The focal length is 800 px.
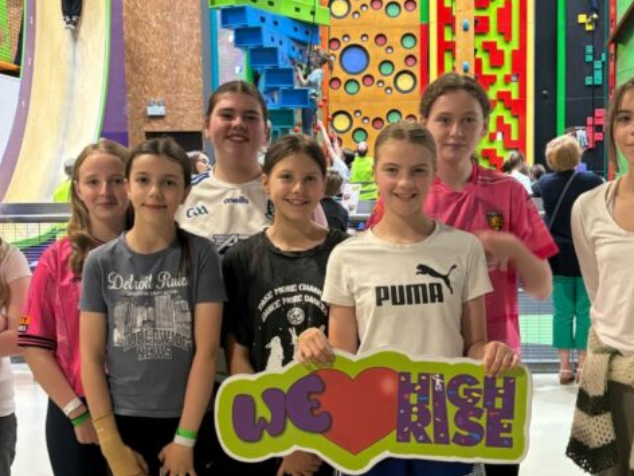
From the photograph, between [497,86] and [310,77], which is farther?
[497,86]

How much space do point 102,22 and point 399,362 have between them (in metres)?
8.21

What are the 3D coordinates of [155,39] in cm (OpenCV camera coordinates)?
(-182, -223, 913)

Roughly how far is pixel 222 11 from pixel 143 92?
3.74 metres

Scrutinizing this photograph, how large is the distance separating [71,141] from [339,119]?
4255mm

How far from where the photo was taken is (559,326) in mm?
4740

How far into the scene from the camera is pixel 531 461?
11.5ft

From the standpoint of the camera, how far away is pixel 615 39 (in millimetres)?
9250

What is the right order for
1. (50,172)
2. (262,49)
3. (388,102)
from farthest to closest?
(388,102), (50,172), (262,49)

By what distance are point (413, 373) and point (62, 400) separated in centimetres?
81

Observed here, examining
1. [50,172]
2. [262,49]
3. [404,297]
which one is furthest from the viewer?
[50,172]

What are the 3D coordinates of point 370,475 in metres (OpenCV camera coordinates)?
(0.12, 0.51, 1.74)

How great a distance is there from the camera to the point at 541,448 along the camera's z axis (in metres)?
3.66

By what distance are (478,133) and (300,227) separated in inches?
19.2

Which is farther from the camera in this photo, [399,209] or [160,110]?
[160,110]

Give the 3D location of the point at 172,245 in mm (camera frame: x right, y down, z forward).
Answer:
(-328, 17, 1836)

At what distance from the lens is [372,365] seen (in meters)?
1.67

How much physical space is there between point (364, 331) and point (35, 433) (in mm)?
2861

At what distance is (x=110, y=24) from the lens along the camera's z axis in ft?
29.6

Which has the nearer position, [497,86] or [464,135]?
[464,135]

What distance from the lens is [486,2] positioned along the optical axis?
37.6 ft

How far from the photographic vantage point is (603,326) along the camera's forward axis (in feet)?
6.23

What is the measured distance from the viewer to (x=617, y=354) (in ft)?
6.12
